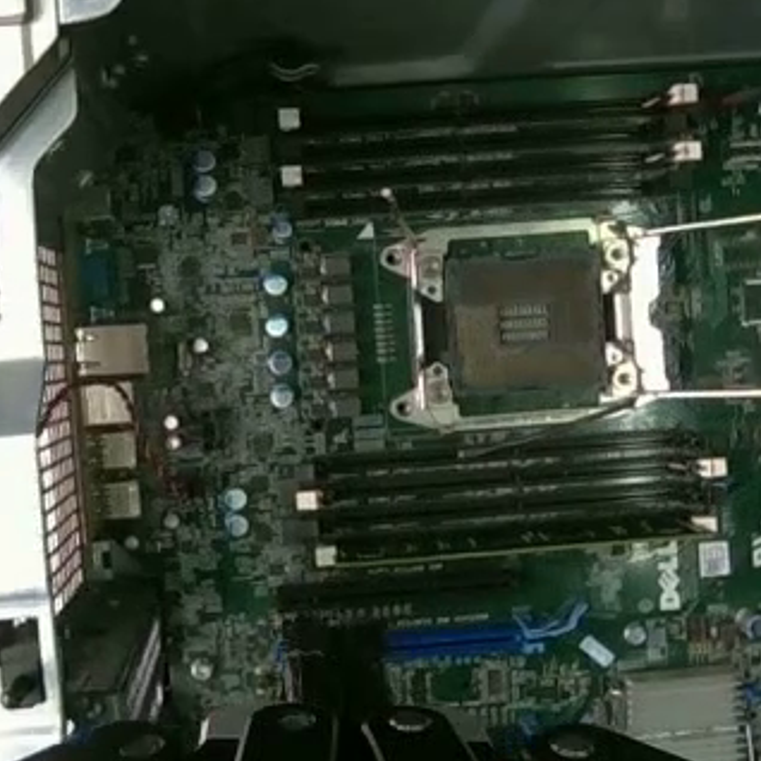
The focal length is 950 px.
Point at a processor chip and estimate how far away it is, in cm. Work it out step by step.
Location: (525, 314)
Edges: (452, 327), (605, 320)
Size in the image = √((605 - 452)² + (327 - 320)²) = 153 px
Actual size ≈ 5.8 cm
Depth = focal length · actual size / size in the image = 950 · 5.8 / 153 = 36.0 cm
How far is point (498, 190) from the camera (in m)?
0.351
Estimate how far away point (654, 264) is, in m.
0.341
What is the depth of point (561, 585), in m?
0.356
